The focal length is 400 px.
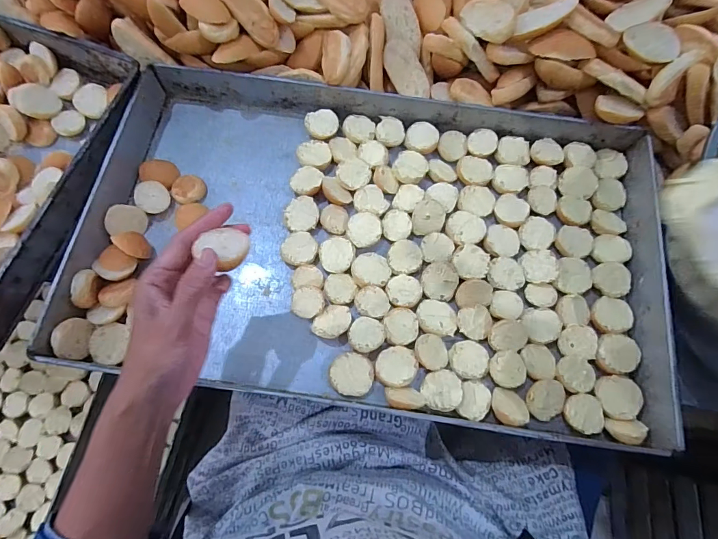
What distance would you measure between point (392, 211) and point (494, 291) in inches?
5.86

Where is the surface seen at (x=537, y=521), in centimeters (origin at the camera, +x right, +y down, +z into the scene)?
(18.2, 25.7, 40.8)

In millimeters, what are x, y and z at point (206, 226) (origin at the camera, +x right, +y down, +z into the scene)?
(-120, -34, 315)

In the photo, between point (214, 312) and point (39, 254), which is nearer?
point (214, 312)

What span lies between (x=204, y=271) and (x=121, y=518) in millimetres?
190

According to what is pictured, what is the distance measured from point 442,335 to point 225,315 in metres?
0.241

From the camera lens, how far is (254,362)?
0.436 m

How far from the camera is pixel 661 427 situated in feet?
1.262

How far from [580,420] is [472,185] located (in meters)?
0.283

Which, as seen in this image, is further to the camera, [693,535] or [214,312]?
[693,535]

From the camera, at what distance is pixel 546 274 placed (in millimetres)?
453

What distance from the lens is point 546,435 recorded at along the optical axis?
0.370 metres

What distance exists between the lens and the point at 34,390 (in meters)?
0.686

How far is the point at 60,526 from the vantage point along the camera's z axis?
0.279 meters

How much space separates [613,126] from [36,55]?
27.94 inches

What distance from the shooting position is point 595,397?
0.417m

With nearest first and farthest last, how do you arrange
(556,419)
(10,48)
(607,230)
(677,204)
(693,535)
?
(677,204), (556,419), (607,230), (10,48), (693,535)

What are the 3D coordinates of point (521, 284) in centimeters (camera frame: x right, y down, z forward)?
(18.5, 1.7, 45.5)

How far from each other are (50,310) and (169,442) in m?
0.383

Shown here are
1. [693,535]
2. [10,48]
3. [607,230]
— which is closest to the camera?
[607,230]

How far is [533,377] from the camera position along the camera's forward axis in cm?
42.1

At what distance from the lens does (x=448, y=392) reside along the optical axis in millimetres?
408
